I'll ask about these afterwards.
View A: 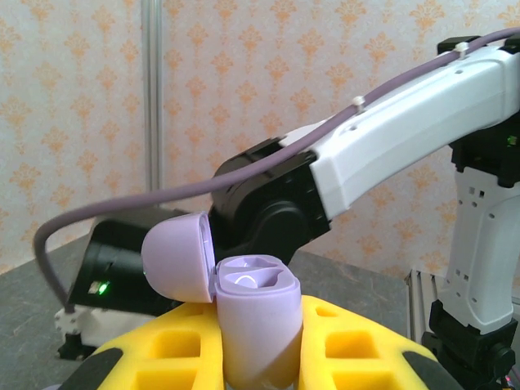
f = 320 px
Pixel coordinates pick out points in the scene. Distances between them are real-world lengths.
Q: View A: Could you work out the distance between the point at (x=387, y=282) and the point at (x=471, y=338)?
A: 31.1 cm
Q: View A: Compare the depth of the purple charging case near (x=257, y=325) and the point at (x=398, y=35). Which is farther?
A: the point at (x=398, y=35)
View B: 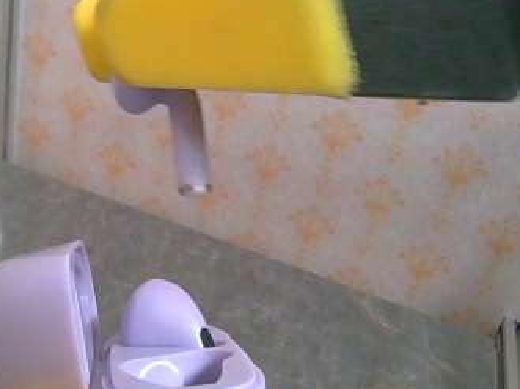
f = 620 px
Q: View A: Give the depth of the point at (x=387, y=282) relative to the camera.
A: 69.0 cm
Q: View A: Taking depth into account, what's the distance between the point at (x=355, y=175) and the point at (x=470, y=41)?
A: 17.5 cm
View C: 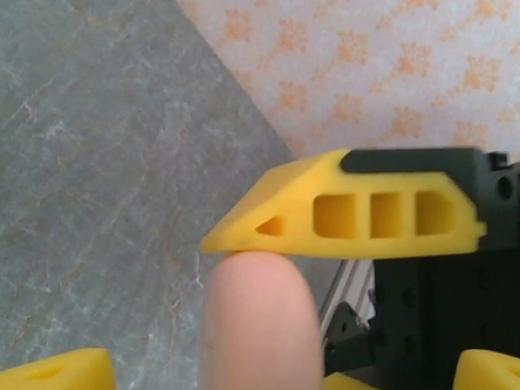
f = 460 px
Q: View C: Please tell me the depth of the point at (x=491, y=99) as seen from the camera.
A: 64.3 cm
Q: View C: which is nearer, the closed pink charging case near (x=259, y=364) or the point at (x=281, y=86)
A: the closed pink charging case near (x=259, y=364)
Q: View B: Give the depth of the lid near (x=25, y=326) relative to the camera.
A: 6.6 cm
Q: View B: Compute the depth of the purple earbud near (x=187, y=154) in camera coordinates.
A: 10.8 cm
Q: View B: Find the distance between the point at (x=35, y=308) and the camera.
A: 6.7 cm
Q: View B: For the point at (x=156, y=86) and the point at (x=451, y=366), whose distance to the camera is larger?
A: the point at (x=451, y=366)
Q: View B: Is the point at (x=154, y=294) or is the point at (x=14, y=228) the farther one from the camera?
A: the point at (x=14, y=228)
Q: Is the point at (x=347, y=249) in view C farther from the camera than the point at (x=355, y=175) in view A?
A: no
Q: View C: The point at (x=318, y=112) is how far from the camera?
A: 74.5 cm
